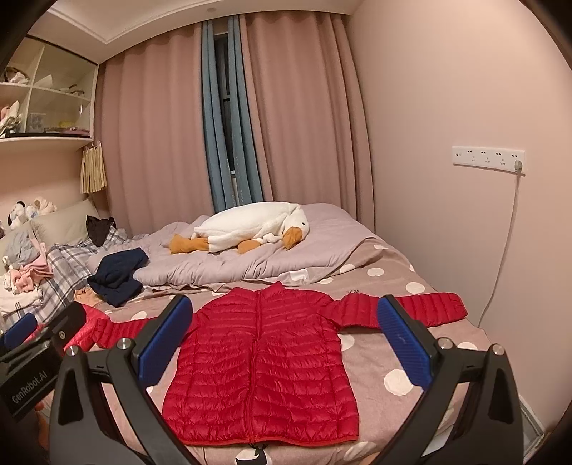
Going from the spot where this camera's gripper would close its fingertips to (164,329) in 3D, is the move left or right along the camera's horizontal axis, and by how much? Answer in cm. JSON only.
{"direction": "left", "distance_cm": 5.8}

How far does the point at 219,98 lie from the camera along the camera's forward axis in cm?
142.0

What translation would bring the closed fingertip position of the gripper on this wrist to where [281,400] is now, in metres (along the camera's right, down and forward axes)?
(-0.010, 0.271, 0.191)

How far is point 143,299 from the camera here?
0.775m

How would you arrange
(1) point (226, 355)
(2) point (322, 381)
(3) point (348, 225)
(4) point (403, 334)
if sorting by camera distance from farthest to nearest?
1. (3) point (348, 225)
2. (1) point (226, 355)
3. (2) point (322, 381)
4. (4) point (403, 334)

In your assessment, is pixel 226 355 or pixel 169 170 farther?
pixel 169 170

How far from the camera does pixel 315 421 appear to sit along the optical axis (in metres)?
0.284

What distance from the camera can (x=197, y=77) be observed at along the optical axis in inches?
51.51

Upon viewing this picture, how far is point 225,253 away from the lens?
40.29 inches

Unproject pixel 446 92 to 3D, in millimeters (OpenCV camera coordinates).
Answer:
(756, -668, 661)

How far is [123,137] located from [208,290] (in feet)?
5.281

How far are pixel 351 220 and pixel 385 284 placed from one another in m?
0.680

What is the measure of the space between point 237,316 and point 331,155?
138.2 centimetres

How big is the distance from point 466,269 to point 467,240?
139 mm

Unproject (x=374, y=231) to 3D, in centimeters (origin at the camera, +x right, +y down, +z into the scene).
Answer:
(76.0, -1.9, 178.8)

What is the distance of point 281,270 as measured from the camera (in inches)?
33.88

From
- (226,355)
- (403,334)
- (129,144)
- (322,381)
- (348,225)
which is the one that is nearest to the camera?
(403,334)

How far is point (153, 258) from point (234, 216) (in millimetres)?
556

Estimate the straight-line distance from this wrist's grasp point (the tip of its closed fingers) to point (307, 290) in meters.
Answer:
0.595

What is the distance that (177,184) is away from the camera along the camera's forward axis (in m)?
1.556

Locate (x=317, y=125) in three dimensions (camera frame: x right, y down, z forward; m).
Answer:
(0.240, -0.824, 1.519)

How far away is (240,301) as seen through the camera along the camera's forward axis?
2.230ft

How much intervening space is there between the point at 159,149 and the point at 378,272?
1.743 meters

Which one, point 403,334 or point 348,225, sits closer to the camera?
point 403,334

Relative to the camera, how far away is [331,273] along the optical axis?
828 mm

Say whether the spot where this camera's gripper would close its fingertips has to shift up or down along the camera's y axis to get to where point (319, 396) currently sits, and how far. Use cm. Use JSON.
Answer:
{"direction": "down", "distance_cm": 28.0}

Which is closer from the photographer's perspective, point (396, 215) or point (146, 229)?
point (396, 215)
